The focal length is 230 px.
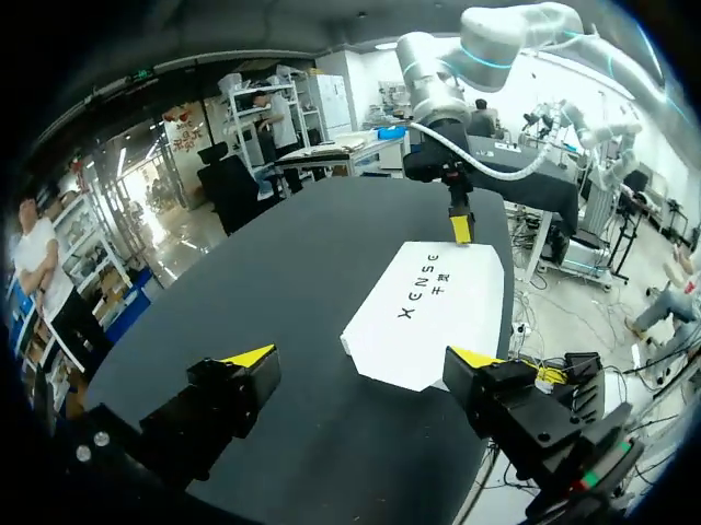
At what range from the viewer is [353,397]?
22.8 cm

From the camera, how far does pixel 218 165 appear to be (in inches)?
60.57

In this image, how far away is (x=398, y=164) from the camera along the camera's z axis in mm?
3328

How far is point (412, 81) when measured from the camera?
0.284 m

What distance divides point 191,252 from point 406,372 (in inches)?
118.01

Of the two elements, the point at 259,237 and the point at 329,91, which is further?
the point at 329,91

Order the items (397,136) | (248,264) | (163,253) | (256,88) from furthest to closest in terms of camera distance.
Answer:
(163,253) > (256,88) > (397,136) > (248,264)

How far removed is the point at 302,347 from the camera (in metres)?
0.289

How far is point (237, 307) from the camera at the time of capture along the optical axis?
0.363 meters

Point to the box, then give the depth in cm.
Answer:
(438, 307), 23.3 cm

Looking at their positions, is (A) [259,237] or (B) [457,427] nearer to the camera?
(B) [457,427]

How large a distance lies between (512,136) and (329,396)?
4645 mm

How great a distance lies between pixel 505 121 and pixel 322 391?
4.674m

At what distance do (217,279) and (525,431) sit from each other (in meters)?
0.544

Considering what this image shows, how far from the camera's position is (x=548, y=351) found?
34.10 inches

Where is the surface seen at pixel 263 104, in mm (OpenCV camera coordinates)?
(-1219, -2083, 2143)

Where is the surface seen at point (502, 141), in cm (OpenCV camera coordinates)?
(120.6, -110.1, 146.8)

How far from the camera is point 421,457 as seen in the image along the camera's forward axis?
0.164m
